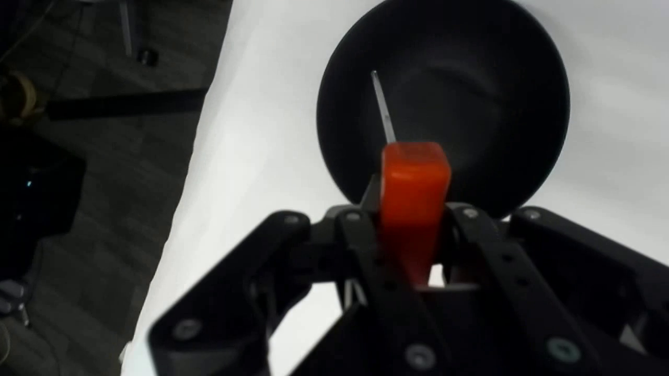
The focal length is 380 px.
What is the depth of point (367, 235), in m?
0.111
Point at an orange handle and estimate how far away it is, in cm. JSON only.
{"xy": [415, 179], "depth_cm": 12.2}
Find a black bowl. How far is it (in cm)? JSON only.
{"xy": [502, 105], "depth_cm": 31.2}
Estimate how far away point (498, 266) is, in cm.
9.3
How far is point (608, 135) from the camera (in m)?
0.298
